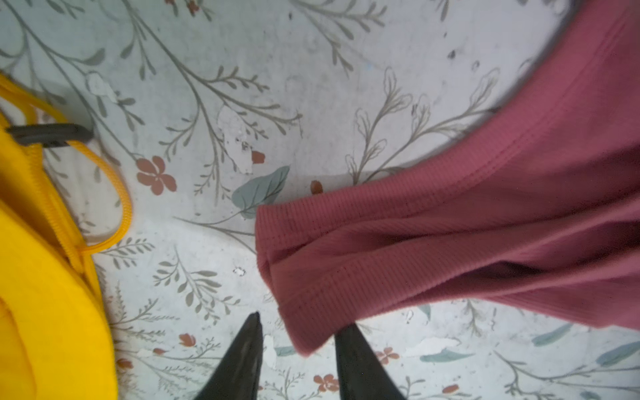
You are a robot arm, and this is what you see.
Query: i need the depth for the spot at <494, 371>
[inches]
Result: 5.6 inches
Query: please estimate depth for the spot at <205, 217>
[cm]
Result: 11.2 centimeters
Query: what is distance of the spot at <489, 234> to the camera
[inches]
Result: 3.6 inches
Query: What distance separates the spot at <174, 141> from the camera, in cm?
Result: 9.9 centimeters
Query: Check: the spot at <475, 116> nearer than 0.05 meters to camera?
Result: no
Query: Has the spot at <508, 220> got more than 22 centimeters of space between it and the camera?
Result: no
